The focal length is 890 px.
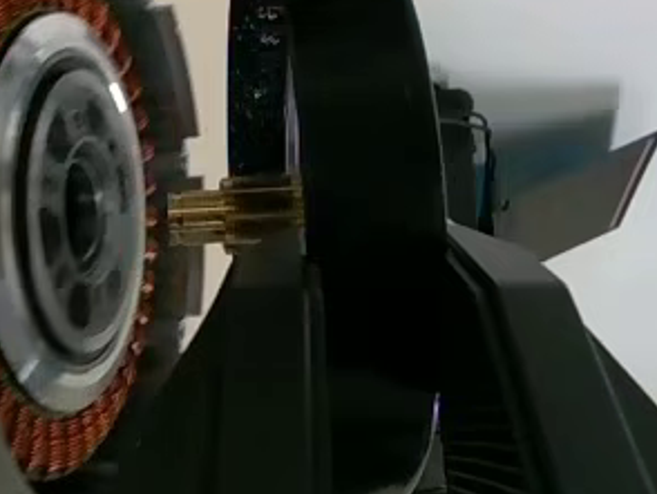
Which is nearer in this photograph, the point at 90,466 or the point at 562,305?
the point at 562,305

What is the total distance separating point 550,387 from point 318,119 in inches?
1.40

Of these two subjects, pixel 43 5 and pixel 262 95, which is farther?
pixel 262 95

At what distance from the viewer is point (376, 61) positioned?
89 millimetres

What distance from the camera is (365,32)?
0.09 m

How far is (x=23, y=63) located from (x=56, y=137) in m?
0.01

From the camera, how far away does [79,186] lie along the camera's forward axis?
0.13 m

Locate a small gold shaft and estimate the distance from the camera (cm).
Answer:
(233, 213), 13.5 cm

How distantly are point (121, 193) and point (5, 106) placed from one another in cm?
4.1

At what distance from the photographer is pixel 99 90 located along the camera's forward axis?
5.60 inches

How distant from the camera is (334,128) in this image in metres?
0.09

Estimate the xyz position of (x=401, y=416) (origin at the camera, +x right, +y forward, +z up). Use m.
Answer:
(0.007, 0.088, -0.017)

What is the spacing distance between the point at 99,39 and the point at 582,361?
10.4 centimetres

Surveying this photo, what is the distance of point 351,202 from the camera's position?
0.279 feet

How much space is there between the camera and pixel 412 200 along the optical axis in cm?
8.6

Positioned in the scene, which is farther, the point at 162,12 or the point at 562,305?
the point at 162,12

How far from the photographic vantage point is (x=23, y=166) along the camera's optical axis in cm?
11.5

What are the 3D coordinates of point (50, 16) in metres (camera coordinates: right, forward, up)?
(-0.041, 0.126, 0.034)
